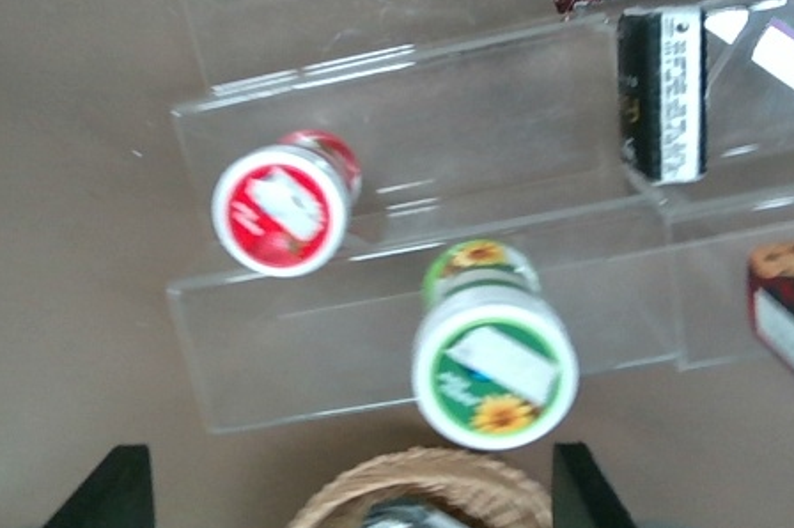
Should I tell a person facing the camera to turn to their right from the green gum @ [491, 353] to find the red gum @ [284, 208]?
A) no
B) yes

B

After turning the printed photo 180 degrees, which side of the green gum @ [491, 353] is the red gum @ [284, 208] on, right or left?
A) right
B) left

A

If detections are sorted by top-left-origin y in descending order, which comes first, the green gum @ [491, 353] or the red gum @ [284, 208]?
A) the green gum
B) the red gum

A

